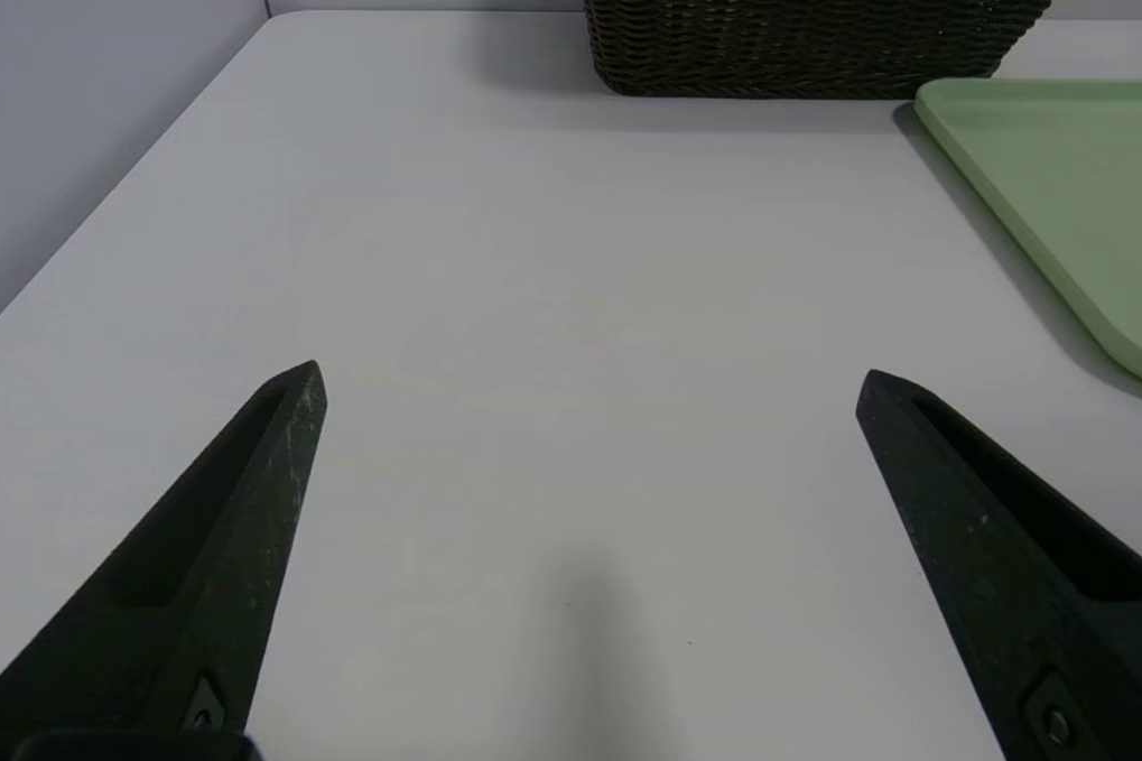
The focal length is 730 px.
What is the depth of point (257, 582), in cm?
8.9
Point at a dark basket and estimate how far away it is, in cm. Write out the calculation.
Pixel: (804, 52)
Edges: (591, 50), (1009, 50)
Size in the image = 1009 − 591 = 418 px
Physical size ≈ 24.0 cm
Depth = focal length × physical size ÷ size in the image = 730 × 24.0 ÷ 418 = 41.9 cm
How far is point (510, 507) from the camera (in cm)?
21.7
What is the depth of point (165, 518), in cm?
8.3
